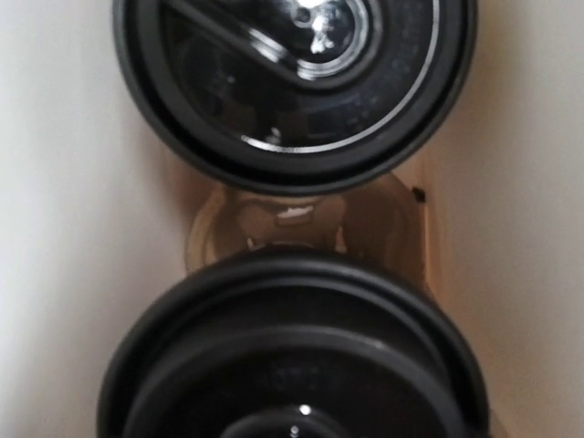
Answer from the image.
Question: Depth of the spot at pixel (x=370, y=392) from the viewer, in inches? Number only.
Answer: 3.2

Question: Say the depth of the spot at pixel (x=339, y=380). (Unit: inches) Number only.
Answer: 3.1

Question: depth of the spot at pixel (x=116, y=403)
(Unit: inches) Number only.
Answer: 3.6

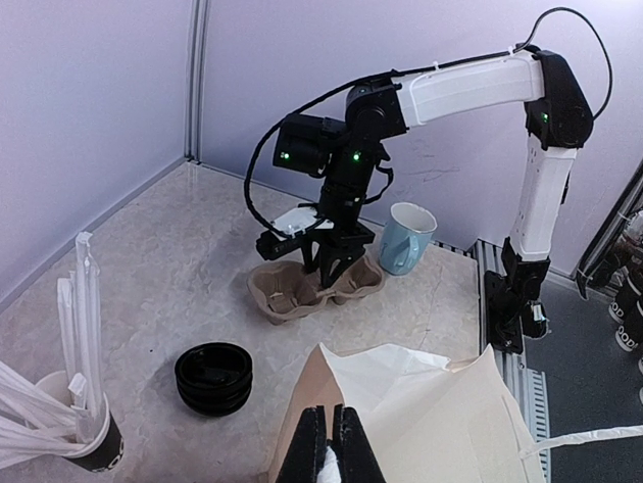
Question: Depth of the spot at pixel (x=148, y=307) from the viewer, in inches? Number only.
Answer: 18.9

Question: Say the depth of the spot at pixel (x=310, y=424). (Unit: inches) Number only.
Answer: 3.2

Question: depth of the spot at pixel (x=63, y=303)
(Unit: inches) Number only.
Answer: 9.2

